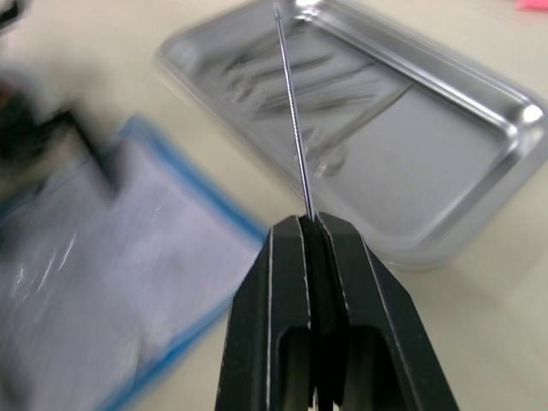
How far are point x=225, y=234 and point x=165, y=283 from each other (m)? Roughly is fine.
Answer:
roughly 0.05 m
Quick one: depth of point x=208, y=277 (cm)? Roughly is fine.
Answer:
roughly 21 cm
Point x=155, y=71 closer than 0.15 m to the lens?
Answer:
no
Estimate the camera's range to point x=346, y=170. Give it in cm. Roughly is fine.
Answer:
roughly 26 cm
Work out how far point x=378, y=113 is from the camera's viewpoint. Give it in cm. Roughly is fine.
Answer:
roughly 29 cm
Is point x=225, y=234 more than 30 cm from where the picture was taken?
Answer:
no
